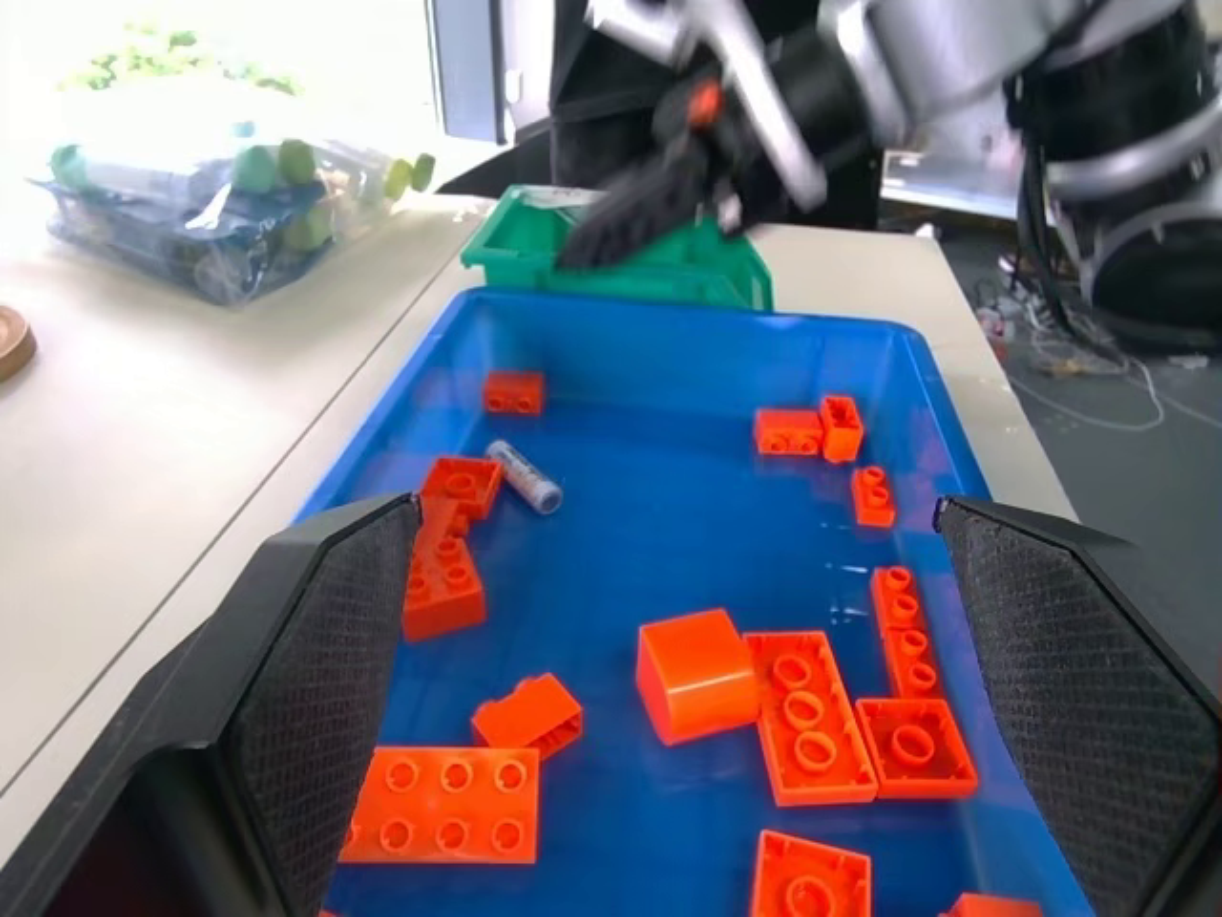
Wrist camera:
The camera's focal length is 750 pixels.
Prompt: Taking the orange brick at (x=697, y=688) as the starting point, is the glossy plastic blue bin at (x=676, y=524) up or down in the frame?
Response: up

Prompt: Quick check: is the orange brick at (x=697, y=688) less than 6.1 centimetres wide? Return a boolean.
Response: true

